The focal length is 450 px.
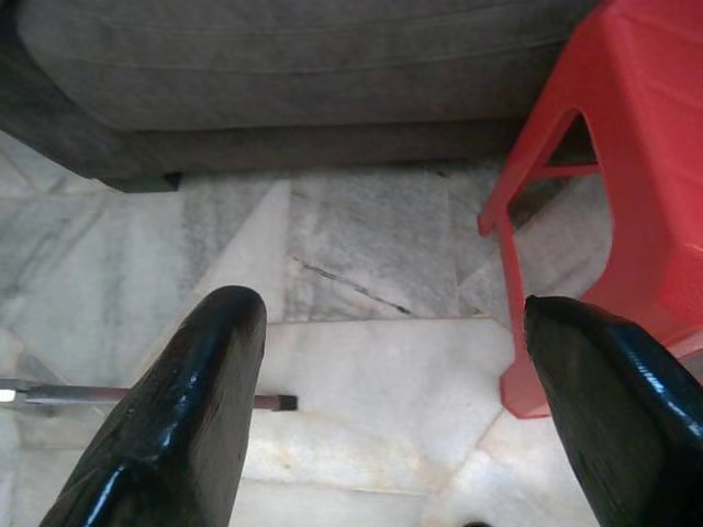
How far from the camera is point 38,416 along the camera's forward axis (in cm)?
78.4

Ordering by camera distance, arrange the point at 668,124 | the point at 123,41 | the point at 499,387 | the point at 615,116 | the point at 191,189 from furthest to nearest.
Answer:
the point at 191,189 → the point at 499,387 → the point at 123,41 → the point at 615,116 → the point at 668,124

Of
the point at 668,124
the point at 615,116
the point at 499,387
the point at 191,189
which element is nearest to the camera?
the point at 668,124

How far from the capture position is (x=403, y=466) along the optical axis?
2.092 ft

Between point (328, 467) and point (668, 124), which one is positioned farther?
point (328, 467)

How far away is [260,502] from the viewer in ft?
2.147

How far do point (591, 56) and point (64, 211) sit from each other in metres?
0.994

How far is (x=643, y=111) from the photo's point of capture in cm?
28.2

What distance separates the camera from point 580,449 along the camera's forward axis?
82 millimetres

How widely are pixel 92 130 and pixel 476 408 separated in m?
0.708

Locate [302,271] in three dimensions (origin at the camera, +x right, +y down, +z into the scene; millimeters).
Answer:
(-90, 15, 778)

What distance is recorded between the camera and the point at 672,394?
0.200 ft

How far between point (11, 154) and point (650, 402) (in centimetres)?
130.0

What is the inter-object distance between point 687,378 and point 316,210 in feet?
2.539

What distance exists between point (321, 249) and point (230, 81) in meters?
0.343

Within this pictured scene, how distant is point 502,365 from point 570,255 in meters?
0.211

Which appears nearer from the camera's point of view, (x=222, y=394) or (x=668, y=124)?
(x=222, y=394)

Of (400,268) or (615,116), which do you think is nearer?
(615,116)

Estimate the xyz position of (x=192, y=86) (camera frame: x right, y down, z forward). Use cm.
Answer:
(-19.1, -21.1, 52.4)

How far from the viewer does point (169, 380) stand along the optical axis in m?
0.064

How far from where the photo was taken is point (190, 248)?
2.752 ft

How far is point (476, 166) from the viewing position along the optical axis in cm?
80.1

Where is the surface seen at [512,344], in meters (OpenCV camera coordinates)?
(0.241, 0.123, 0.672)
